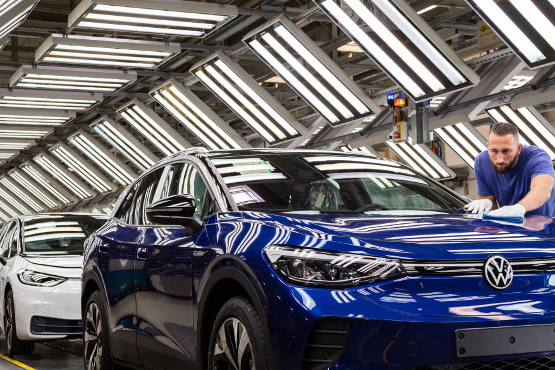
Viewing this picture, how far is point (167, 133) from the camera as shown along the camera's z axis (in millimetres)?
20096

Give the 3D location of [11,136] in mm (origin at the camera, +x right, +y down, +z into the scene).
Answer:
(-7254, -1330, 22375)

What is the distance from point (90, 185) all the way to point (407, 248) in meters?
26.1

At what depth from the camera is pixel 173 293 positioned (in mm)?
4794

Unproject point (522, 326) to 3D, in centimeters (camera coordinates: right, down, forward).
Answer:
(105, 61, 357)

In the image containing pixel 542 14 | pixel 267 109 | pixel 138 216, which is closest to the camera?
pixel 138 216

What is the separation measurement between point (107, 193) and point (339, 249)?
24119 mm

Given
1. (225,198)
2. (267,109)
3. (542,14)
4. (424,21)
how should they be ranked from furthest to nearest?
(267,109) → (424,21) → (542,14) → (225,198)

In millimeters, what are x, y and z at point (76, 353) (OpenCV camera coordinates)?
(-2438, 2043, 9877)

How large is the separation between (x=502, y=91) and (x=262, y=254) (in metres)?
10.9

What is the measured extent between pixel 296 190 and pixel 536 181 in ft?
6.55

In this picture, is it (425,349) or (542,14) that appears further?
(542,14)

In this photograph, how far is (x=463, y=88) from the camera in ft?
37.1

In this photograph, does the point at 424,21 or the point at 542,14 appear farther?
the point at 424,21

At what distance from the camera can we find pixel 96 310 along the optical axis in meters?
6.44

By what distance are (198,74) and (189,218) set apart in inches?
467

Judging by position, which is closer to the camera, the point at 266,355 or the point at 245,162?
the point at 266,355

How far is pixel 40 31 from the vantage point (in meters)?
15.6

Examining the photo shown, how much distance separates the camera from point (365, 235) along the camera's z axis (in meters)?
3.78

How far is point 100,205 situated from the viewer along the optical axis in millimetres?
27627

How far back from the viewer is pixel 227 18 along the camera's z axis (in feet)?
41.0

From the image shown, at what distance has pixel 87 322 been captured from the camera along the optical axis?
665 centimetres

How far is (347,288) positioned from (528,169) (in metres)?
2.94
